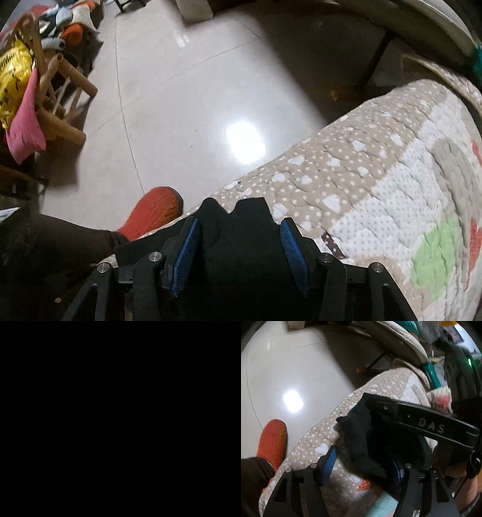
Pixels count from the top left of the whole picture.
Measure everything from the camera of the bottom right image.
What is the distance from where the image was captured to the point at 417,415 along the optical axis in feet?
0.200

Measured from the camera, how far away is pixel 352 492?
0.310 feet

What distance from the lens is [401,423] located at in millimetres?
71

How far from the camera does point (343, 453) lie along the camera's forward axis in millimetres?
117

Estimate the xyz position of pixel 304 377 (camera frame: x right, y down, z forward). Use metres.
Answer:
(-0.297, -0.238, 0.380)

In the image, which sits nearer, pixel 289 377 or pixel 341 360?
pixel 289 377

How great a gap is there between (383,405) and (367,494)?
0.119 m

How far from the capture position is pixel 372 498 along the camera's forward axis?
0.103m

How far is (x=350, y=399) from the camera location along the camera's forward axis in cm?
17.9

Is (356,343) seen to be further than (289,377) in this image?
Yes

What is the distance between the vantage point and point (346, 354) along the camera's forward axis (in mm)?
569

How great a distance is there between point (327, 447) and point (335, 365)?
57.1 centimetres

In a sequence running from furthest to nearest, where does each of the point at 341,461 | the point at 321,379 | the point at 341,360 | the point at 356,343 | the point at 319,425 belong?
the point at 356,343, the point at 341,360, the point at 321,379, the point at 319,425, the point at 341,461

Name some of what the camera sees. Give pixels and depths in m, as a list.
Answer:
- black pants (361,442): 0.108 m

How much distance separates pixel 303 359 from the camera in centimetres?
37.0

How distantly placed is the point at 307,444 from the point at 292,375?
45.3 centimetres

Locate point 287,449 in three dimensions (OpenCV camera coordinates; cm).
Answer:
(-32.2, 11.8, 29.7)
